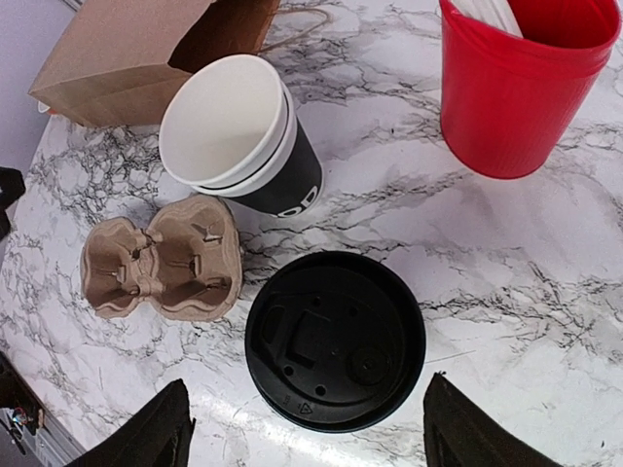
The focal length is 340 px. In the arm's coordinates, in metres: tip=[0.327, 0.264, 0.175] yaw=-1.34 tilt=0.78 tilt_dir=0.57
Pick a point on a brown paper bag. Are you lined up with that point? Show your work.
Brown paper bag: pixel (124, 55)
Going straight down, the gripper lands at: (339, 377)
Error right in the image ~ -0.199 m
Error up in the image ~ 0.262 m
Image right, in the arm's axes = (cos(yaw), sin(yaw)) = (cos(-1.34), sin(-1.34)) = (0.229, -0.973)
Image up, in the arm's axes = (-sin(yaw), cos(yaw)) = (0.973, 0.229)
Move = error right * image right + error up * image up = -0.199 * (0.229, -0.973) + 0.262 * (0.973, 0.229) = (0.209, 0.254) m
Goal = tip + move = (0.327, 0.264) + (0.209, 0.254) = (0.536, 0.518) m
Distance to move = sqrt(0.209**2 + 0.254**2) = 0.329 m
Lined up (within 0.02 m)? 0.329 >= 0.02, so no
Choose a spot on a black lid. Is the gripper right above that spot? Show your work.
Black lid: pixel (336, 340)
Going straight down, the gripper lands at: (339, 377)
Error right in the image ~ -0.001 m
Error up in the image ~ 0.017 m
Image right, in the arm's axes = (cos(yaw), sin(yaw)) = (cos(-1.34), sin(-1.34)) = (0.229, -0.973)
Image up, in the arm's axes = (-sin(yaw), cos(yaw)) = (0.973, 0.229)
Move = error right * image right + error up * image up = -0.001 * (0.229, -0.973) + 0.017 * (0.973, 0.229) = (0.016, 0.005) m
Goal = tip + move = (0.327, 0.264) + (0.016, 0.005) = (0.343, 0.269) m
Distance to move = sqrt(0.016**2 + 0.005**2) = 0.017 m
Lined up (within 0.02 m)? 0.017 < 0.02, so yes
